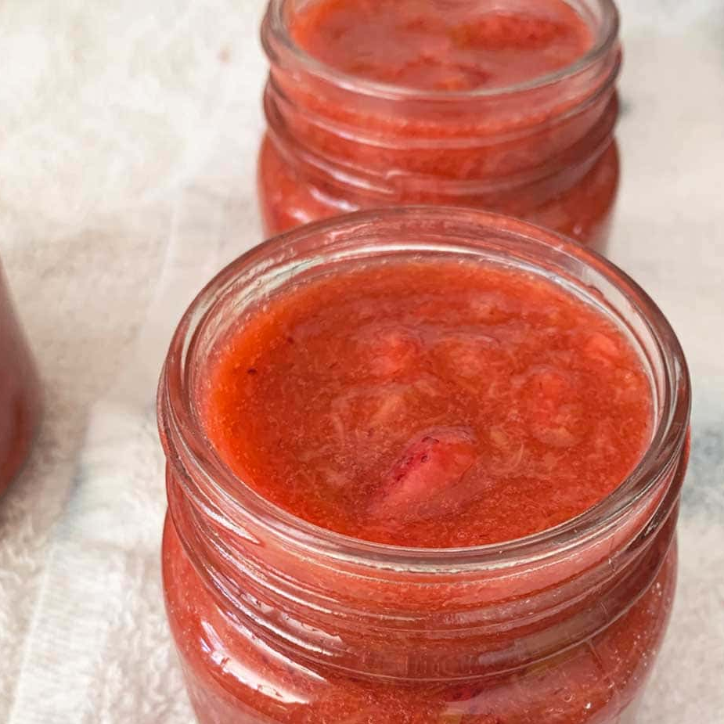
[request] What distance separates the small glass jar near (x=417, y=626) from the camera?
[reply] Around 9.0 inches.
[request] What's the distance to the jar rim near (x=387, y=555) from the camera position?
[reply] Around 8.7 inches.
[request] Depth to the spot at (x=606, y=277), please.
[reply] Around 10.2 inches.
[request] the depth at the spot at (x=62, y=416)?
[reply] Around 13.1 inches.
[request] Checking: how far is the spot at (x=234, y=492) from my camera right now?
[reply] Around 9.0 inches.
[request] Compute the depth of the spot at (x=520, y=500) in camera coordinates.
[reply] Around 9.4 inches.
[request] distance the small glass jar near (x=417, y=626) and the spot at (x=606, y=277)
[reply] Around 2.4 inches.
